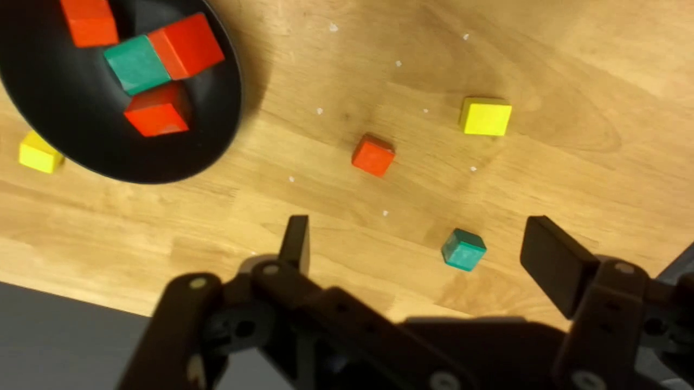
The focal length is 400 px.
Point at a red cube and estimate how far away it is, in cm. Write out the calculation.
Pixel: (158, 112)
Edge pixels: (150, 89), (165, 133)
Size in the image = √((165 − 150)² + (133 − 89)²) = 46 px
Real size ≈ 3.7 cm
Distance = focal length × real size / size in the image = 400 × 3.7 / 46 = 32.2 cm
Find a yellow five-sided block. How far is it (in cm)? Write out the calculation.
Pixel: (485, 117)
Edge pixels: (461, 115), (509, 118)
Size in the image = √((509 − 461)² + (118 − 115)²) = 48 px
Real size ≈ 4.1 cm
Distance = focal length × real size / size in the image = 400 × 4.1 / 48 = 34.2 cm
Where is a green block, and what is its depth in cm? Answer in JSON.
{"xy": [133, 60], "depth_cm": 30.7}
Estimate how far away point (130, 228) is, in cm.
42.8
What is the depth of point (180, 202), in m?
0.41
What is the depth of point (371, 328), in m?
0.08
